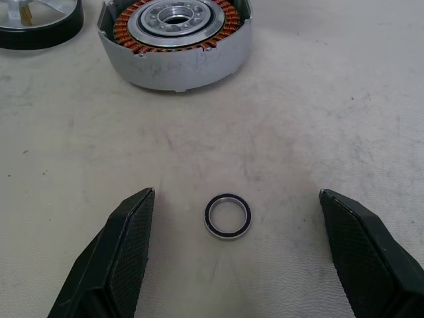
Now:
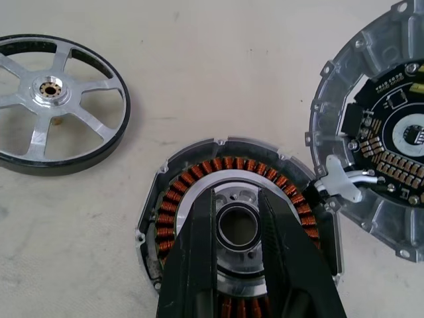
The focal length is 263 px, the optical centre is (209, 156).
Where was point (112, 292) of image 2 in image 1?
[98, 89]
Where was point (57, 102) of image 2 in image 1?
out of view
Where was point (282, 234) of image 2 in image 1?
on the gripper
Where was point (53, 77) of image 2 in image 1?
out of view
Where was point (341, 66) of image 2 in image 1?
out of view
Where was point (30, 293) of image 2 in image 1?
[40, 101]
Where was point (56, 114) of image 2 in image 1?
[22, 0]
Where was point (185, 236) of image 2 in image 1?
on the gripper
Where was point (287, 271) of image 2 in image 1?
on the gripper
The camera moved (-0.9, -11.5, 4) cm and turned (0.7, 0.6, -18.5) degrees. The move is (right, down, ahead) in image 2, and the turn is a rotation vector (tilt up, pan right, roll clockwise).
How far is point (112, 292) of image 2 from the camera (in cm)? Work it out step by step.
In image 1: (98, 89)
Lens distortion: small
Corrected for the turn = (98, 89) rotated by (-0.7, -0.6, 18.5) degrees = (122, 60)
Parallax in y = 60 - 292 = -232 px
Pixels from centre = 60 - 156 = -96 px
Depth = (focal length · move down - pixels from centre · move ahead) / parallax = (263 · (-11.5) - (-96) · 4) / (-232) = (-3024.5 - (-384)) / (-232) = -2640.5 / (-232) = 11.4 cm
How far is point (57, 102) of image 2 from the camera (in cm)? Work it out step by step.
In image 1: out of view, so can't triangulate
Estimated depth ≈ 13.5 cm
